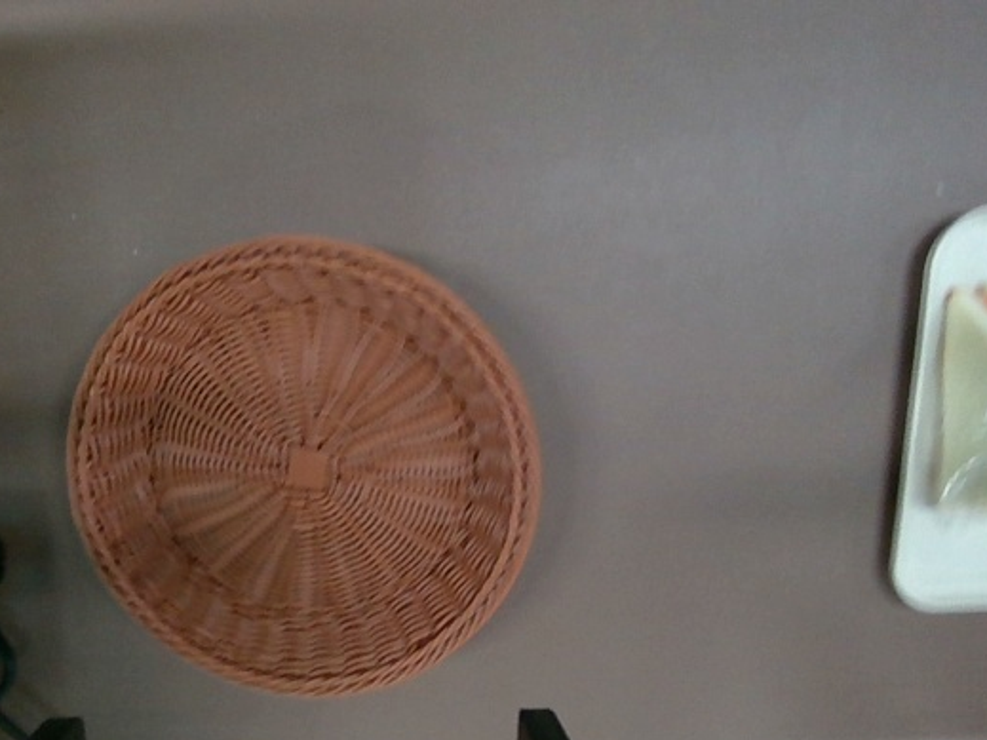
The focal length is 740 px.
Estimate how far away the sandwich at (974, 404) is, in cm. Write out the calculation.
Physical size: about 14.7 cm
Opposite edges: (974, 288), (974, 506)
Size in pixels = 506 - 288 = 218 px
Depth = focal length * physical size / size in pixels = 740 * 14.7 / 218 = 49.9 cm
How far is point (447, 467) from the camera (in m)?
0.496
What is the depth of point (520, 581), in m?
0.527
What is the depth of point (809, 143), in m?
0.450
